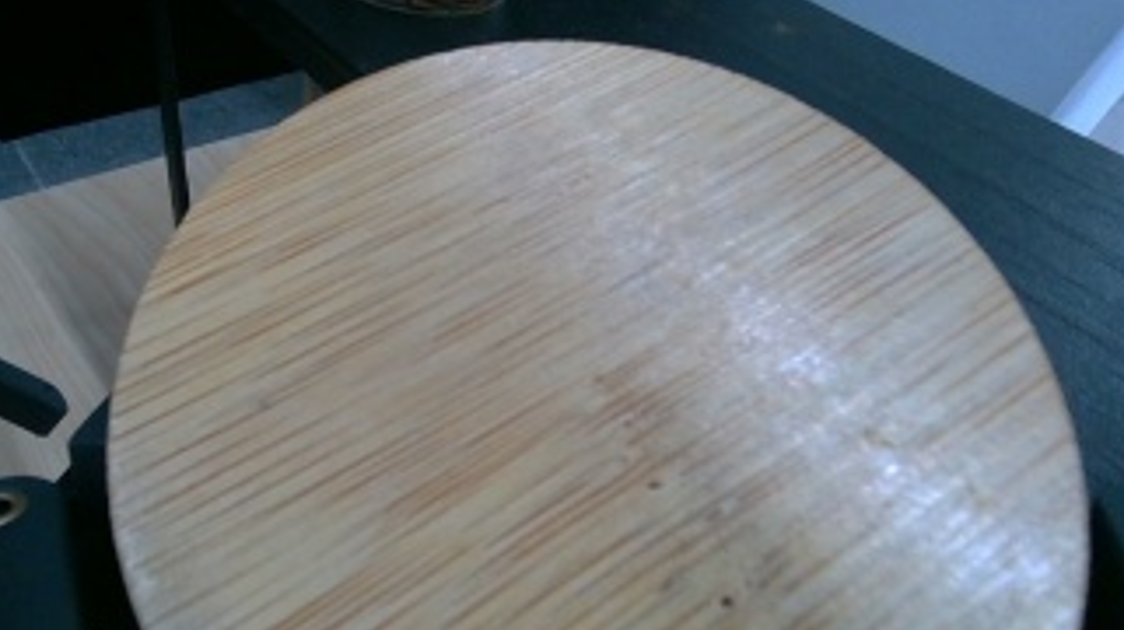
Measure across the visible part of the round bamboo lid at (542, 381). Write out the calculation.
True size ≈ 8.6 cm
Opposite edges: (117, 381), (1055, 381)
Apparent size = 1055 - 117 = 938 px
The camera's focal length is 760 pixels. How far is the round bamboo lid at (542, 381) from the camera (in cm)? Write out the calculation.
Distance from the camera = focal length * true size / apparent size = 760 * 8.6 / 938 = 7.0 cm
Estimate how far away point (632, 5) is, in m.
0.268
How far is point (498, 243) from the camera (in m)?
0.076
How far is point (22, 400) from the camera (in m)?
0.287
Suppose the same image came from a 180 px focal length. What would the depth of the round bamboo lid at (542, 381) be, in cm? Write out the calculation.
Distance from the camera = focal length * true size / apparent size = 180 * 8.6 / 938 = 1.7 cm
